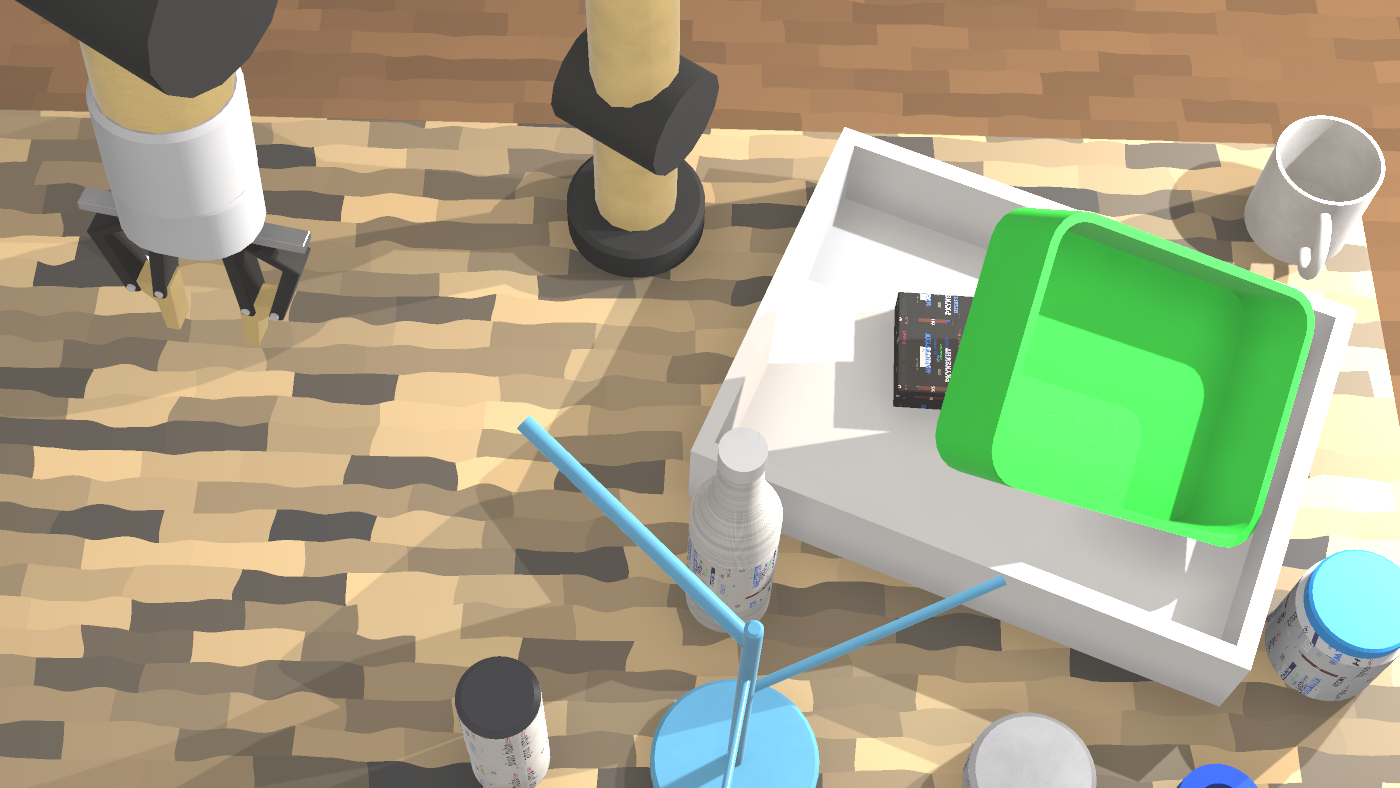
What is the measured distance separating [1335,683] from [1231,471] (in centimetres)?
16.3

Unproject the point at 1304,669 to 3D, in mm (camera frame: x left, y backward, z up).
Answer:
(-410, -1265, -187)

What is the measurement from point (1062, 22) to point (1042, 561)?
4.932ft

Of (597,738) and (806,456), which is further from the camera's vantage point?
(806,456)

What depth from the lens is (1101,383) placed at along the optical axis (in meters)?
1.305

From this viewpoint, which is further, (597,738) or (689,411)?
(689,411)

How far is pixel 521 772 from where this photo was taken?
1206 mm

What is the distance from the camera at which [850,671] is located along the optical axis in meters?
1.298

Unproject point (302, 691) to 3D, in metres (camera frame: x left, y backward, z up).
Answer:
(0.273, -1.280, -0.204)

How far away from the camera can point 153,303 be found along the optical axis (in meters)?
1.420

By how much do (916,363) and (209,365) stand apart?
527mm

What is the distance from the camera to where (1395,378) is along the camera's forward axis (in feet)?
7.897

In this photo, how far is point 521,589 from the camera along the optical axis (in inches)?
51.95

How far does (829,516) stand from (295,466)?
39.2 cm

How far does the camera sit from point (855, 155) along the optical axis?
4.676 feet

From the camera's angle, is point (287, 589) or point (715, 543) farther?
point (287, 589)

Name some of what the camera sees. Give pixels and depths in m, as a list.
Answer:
- jar (1337, 626): 1.221 m
- bin (1125, 375): 1.313 m

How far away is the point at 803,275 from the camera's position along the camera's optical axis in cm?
141.2
